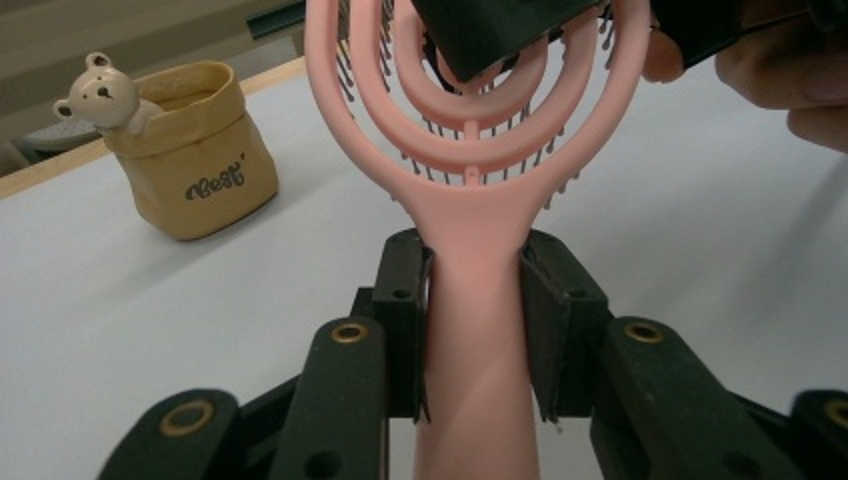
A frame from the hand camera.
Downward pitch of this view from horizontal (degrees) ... 44 degrees
